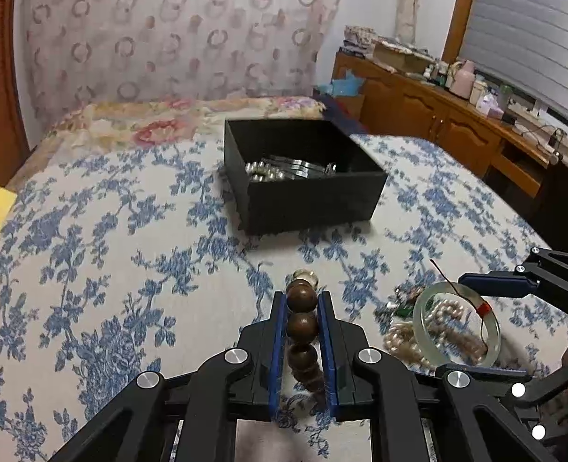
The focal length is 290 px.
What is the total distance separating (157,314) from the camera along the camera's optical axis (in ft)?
0.58

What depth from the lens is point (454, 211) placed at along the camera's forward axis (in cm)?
32.0

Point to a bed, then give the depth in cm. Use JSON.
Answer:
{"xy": [116, 238], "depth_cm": 22.2}

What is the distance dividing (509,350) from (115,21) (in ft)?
7.30

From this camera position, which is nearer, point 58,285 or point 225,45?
point 58,285

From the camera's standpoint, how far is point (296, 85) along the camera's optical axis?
6.784 ft

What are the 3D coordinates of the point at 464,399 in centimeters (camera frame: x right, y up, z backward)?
(4.6, -4.4, -5.4)

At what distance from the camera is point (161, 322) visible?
0.17m

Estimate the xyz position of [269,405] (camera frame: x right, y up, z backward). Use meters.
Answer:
(-0.005, -0.046, -0.067)

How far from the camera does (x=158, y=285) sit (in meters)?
0.20

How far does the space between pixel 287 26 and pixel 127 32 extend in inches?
44.50

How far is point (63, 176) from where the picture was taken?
0.28 m

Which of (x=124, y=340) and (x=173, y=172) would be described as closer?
(x=124, y=340)

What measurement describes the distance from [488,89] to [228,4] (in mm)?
1774

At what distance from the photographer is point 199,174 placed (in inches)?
12.14

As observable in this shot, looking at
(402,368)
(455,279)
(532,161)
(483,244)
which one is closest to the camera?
(402,368)

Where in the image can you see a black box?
(303, 173)

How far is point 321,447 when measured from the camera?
12.6cm

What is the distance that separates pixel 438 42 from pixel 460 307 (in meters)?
2.16
